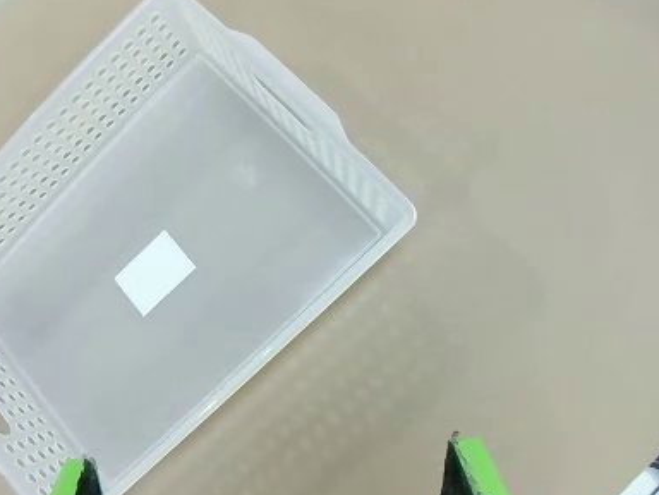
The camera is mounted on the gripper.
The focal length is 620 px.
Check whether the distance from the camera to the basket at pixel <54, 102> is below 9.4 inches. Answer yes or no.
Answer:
No
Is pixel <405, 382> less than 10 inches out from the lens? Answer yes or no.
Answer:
No
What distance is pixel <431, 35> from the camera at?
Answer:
Roughly 16.0 inches
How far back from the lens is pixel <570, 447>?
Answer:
Roughly 14.6 inches
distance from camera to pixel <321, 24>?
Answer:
Roughly 16.3 inches
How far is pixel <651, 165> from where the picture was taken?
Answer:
Roughly 15.1 inches
